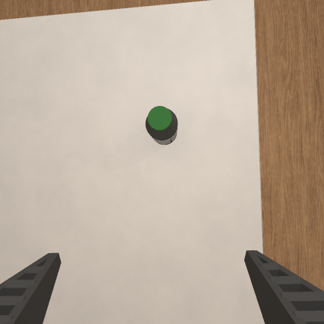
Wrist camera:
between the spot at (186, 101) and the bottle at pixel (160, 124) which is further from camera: spot at (186, 101)
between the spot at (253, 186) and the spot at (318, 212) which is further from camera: spot at (318, 212)
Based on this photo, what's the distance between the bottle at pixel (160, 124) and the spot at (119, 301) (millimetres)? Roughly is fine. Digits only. 342
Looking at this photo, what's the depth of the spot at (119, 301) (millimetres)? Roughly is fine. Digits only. 426
